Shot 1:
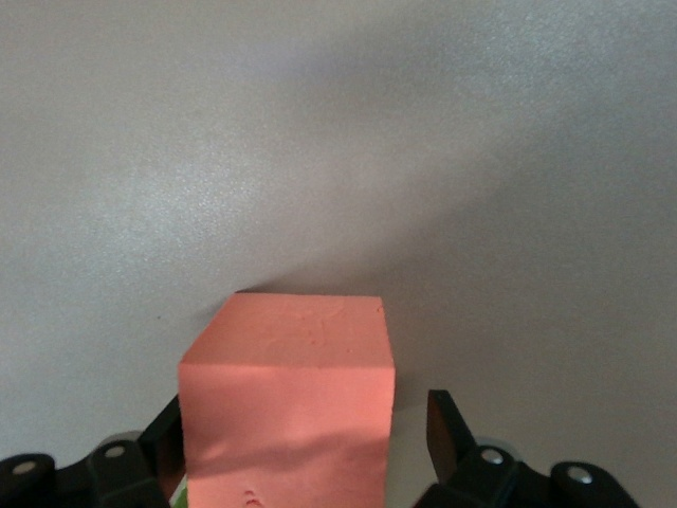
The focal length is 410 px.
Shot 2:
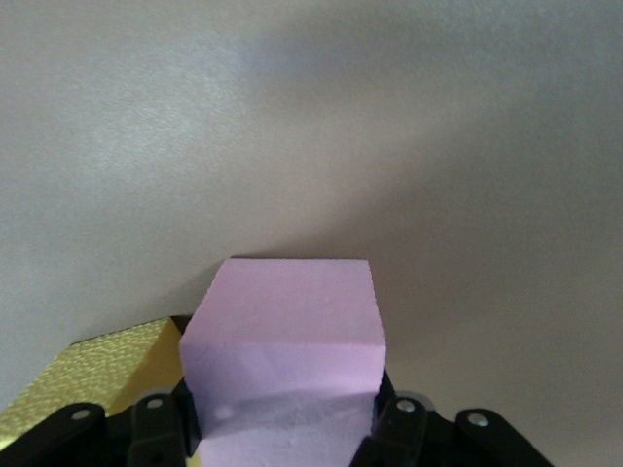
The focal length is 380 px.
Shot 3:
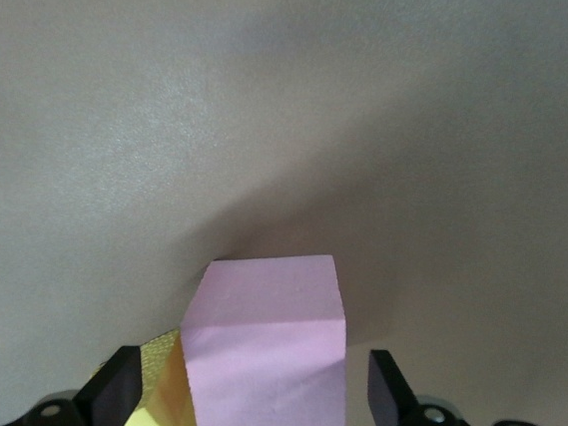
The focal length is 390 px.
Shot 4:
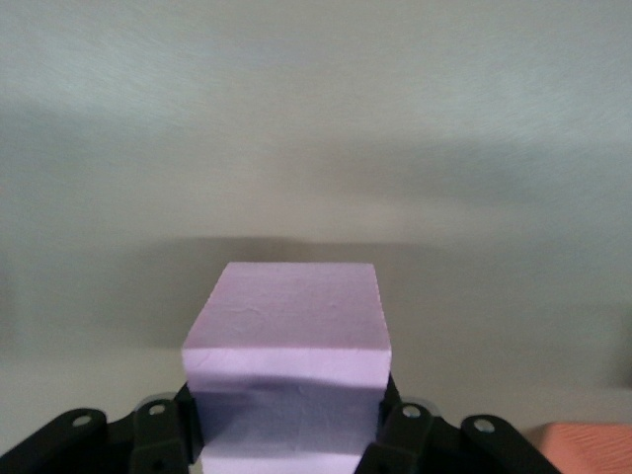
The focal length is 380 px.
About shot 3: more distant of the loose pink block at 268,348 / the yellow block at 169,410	The yellow block
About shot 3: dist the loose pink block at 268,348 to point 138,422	7cm
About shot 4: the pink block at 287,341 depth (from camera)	11cm
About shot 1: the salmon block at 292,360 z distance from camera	12cm
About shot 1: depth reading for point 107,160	16cm
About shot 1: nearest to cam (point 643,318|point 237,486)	Point 237,486
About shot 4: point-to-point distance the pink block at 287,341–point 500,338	19cm
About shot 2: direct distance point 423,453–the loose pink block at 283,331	5cm
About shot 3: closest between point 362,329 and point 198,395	Point 198,395
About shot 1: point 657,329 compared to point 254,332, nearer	Point 254,332
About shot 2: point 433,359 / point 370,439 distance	11cm
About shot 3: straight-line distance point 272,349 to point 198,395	4cm
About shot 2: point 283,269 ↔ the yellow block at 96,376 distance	9cm
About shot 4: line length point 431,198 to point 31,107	22cm
